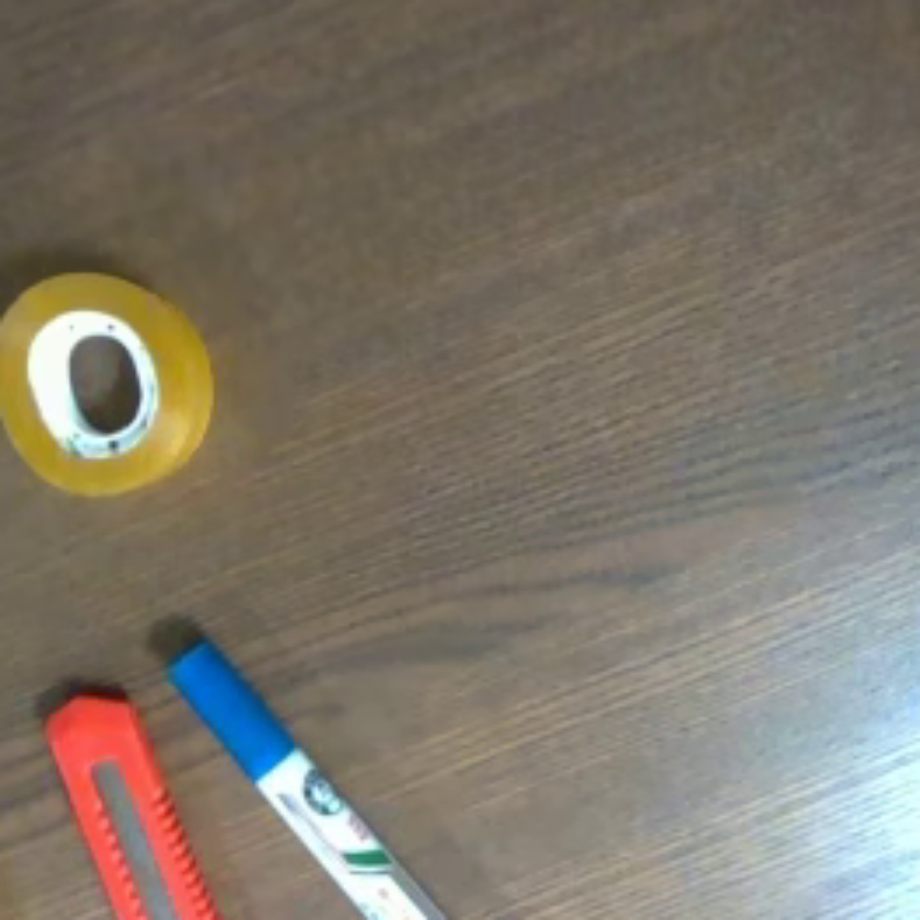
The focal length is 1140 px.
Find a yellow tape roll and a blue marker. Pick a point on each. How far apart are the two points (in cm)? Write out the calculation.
Yellow tape roll: pixel (78, 309), depth ≈ 29.0 cm
Blue marker: pixel (327, 823), depth ≈ 30.0 cm
Difference in the image plane ≈ 14.9 cm
Depth difference = 30.0 - 29.0 = 1.0 cm
Total distance = √(difference in the image plane² + depth difference²) = √(14.9² + 1.0²) = 14.9 cm
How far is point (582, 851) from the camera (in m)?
0.31
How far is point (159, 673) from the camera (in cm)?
31.2
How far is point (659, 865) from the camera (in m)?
0.31
